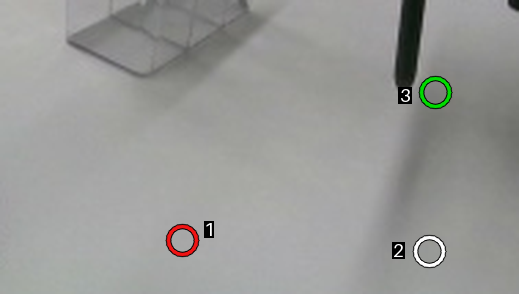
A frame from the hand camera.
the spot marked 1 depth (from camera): 0.237 meters
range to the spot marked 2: 0.262 meters
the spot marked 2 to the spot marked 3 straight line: 0.139 meters
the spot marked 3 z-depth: 0.371 meters
